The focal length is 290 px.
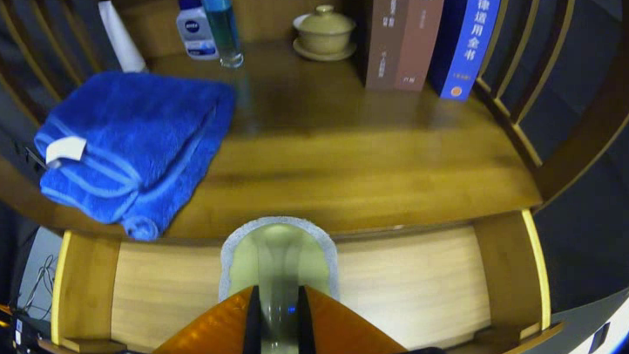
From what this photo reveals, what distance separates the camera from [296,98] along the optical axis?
31.2 centimetres

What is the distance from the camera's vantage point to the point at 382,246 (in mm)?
330

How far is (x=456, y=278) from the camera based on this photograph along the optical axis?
0.305m

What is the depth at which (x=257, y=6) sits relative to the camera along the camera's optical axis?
337mm

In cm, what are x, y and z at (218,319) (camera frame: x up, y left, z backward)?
(-6.5, 3.6, -9.5)

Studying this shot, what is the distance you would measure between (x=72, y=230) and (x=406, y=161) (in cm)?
34.3

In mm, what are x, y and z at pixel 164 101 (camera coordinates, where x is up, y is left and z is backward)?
(80, 136, -227)

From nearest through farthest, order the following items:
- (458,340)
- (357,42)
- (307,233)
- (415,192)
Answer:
1. (307,233)
2. (415,192)
3. (458,340)
4. (357,42)

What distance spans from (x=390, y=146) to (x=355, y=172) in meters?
0.051

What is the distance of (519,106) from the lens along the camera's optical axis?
0.245m

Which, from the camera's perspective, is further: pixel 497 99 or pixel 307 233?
pixel 497 99

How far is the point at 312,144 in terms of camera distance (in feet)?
0.894

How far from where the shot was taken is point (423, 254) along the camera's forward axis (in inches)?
12.75

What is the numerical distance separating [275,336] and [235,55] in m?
0.366

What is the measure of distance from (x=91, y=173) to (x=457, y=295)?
42.6cm

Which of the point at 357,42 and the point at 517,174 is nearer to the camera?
the point at 517,174

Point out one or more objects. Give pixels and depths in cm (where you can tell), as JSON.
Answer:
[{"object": "white bottle", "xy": [193, 26], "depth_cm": 30.9}, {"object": "desk", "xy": [344, 153], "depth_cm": 26.6}, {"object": "open drawer", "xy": [414, 282], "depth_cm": 30.6}, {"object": "slatted side rail", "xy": [523, 13]}, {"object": "folded blue towel", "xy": [130, 148], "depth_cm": 19.4}, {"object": "saucer", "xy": [316, 57], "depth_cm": 34.1}]

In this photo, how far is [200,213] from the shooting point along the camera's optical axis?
0.229 m
